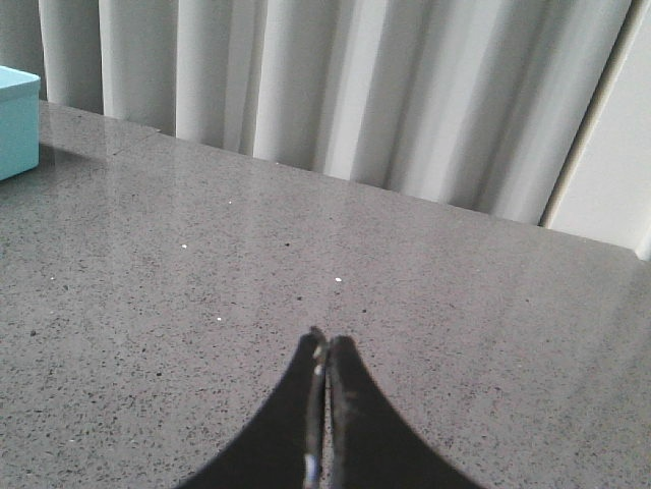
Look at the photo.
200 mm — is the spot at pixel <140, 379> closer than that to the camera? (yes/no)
no
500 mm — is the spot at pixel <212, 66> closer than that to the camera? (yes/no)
no
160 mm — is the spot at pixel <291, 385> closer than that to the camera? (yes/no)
yes
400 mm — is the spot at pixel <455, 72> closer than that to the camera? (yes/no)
no
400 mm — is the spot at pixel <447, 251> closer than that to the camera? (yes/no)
no
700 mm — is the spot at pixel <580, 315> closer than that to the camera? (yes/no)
yes
